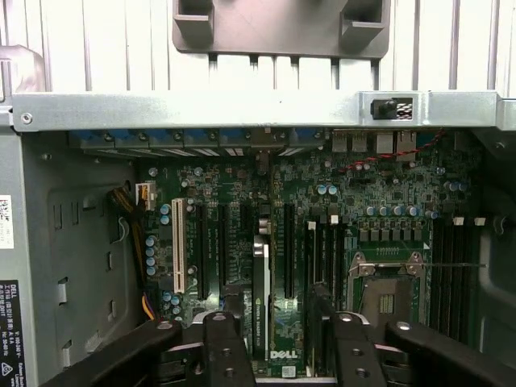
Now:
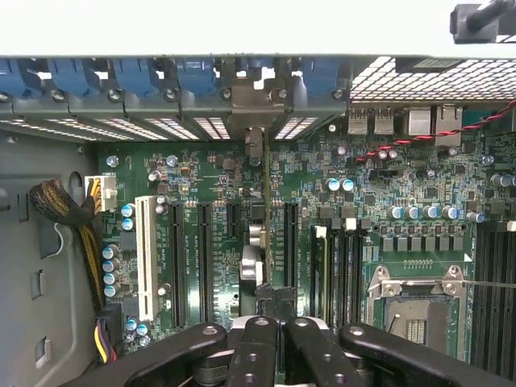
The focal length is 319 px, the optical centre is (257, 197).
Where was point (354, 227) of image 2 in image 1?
[337, 222]
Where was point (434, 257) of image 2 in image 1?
[400, 246]
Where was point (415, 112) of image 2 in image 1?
[381, 136]
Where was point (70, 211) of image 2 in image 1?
[134, 209]
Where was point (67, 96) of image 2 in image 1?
[148, 137]
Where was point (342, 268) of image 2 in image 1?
[328, 253]
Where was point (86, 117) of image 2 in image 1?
[157, 148]
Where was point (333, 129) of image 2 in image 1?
[321, 148]
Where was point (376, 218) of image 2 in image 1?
[355, 215]
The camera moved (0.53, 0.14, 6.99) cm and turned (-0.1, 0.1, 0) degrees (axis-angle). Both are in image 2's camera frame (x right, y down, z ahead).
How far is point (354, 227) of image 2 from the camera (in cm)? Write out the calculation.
Match in image 1: (337, 222)
Lens distortion: small
With the camera's turn undone = (337, 222) rotated by (0.1, -0.1, 0) degrees = (336, 221)
Shift in x = 336 − 354 = -18 px
Pixels from centre = 336 − 257 = 79 px
Depth = (focal length × move right − pixels from centre × move ahead) ÷ shift = (319 × 0.53 − 79 × 6.99) ÷ (-18) = (169.07 − 552.21) ÷ (-18) = -383.14 ÷ (-18) = 21.3 cm
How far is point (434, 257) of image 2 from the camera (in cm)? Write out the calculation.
Match in image 1: (400, 246)
Lens distortion: small
With the camera's turn undone = (400, 246) rotated by (0.1, -0.1, 0) degrees = (399, 245)
Shift in x = 399 − 434 = -35 px
Pixels from centre = 399 − 257 = 142 px
Depth = (focal length × move right − pixels from centre × move ahead) ÷ shift = (319 × 0.53 − 142 × 6.99) ÷ (-35) = (169.07 − 992.58) ÷ (-35) = -823.51 ÷ (-35) = 23.5 cm
